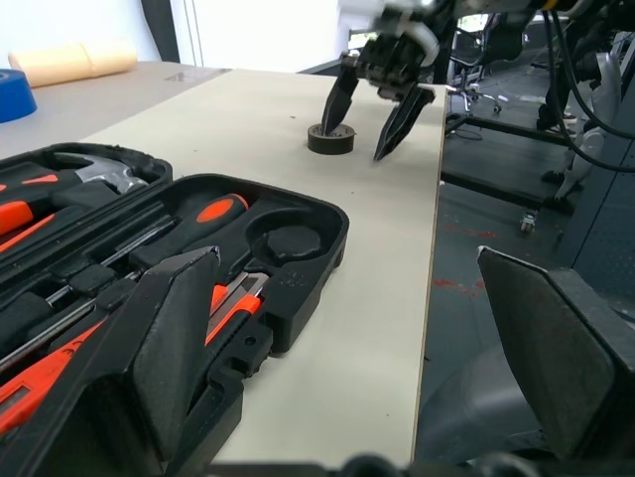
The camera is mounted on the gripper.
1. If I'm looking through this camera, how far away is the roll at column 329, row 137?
0.383 m
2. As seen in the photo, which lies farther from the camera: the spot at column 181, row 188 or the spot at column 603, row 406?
the spot at column 181, row 188
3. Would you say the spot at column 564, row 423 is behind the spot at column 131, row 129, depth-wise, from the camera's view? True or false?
false
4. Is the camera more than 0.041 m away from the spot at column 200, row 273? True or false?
true
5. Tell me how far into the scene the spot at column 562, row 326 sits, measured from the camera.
0.070 m
